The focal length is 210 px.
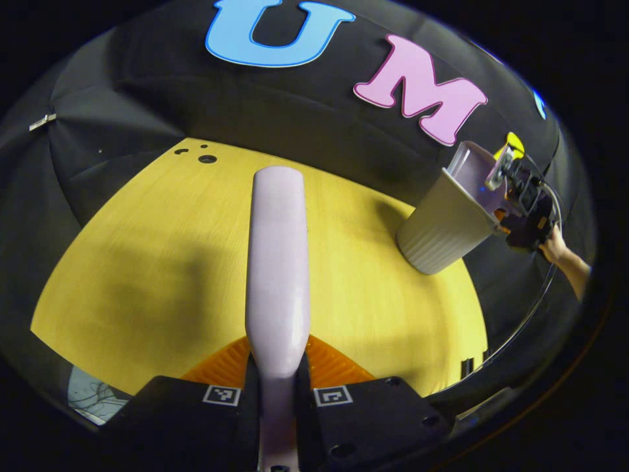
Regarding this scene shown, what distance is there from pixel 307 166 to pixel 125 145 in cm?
64.8

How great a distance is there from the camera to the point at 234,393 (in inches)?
2.29

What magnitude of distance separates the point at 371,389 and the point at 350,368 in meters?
0.03

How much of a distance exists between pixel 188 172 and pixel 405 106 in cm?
64.2

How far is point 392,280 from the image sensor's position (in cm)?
47.6

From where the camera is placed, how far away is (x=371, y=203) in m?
0.70

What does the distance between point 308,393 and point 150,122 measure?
82.2 centimetres

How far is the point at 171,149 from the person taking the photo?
497 mm

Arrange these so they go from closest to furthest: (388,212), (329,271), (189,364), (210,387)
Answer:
1. (210,387)
2. (189,364)
3. (329,271)
4. (388,212)

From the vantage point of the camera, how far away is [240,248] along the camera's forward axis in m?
0.36

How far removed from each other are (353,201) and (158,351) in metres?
0.65

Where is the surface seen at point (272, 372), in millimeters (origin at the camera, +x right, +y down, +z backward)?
(-18, 82, -87)

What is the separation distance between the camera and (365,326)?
35.7cm

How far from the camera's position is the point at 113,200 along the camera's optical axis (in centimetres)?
29.4

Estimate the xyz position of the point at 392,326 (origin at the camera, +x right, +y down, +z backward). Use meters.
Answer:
(0.168, 0.208, -0.376)

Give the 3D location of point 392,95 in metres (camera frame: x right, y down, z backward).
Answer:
(0.243, -0.440, -0.433)

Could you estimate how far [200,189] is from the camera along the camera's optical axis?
1.391 ft

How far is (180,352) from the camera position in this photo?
199mm

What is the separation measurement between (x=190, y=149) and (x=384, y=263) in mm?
682

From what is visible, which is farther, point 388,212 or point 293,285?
point 388,212

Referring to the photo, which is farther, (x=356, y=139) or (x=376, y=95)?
(x=356, y=139)

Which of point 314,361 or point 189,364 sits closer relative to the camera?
point 314,361

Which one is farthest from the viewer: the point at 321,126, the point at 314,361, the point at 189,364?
the point at 321,126
